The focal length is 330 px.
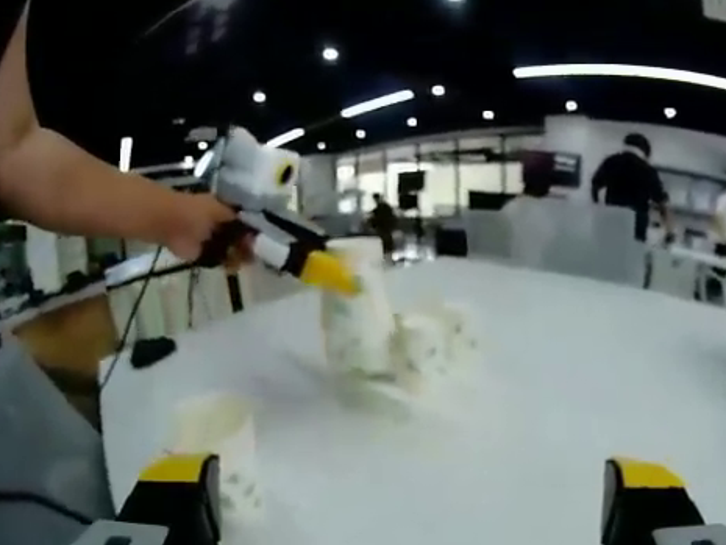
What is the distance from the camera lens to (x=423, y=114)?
544.8 centimetres

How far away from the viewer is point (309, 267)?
283mm

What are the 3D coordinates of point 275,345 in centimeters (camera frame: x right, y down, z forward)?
(-15.0, 12.0, 53.8)

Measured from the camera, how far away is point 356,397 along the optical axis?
0.372 m

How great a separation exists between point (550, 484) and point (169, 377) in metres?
0.519

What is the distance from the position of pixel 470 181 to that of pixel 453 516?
5.781m

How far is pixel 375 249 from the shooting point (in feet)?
0.987

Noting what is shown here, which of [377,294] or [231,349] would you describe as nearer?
[377,294]

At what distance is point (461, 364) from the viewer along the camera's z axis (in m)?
0.390

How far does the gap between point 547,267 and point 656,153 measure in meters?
4.225

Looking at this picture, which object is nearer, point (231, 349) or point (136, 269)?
point (231, 349)

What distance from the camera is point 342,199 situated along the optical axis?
19.311 feet

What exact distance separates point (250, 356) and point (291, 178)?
30.3cm

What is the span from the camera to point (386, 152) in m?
5.728

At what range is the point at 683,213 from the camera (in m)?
2.791

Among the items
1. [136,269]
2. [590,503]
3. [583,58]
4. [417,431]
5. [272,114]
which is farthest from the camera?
[272,114]

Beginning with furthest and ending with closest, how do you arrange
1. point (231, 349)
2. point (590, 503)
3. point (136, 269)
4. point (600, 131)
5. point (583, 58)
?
point (600, 131)
point (583, 58)
point (136, 269)
point (231, 349)
point (590, 503)

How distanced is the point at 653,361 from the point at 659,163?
473.2 cm

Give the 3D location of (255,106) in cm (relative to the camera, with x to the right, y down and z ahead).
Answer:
(-169.0, -253.9, 442.2)

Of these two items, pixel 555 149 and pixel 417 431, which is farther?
pixel 555 149

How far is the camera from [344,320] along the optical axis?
0.307 metres

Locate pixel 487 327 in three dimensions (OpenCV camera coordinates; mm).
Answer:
(222, 95, 556)

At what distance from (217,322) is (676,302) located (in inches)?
47.03
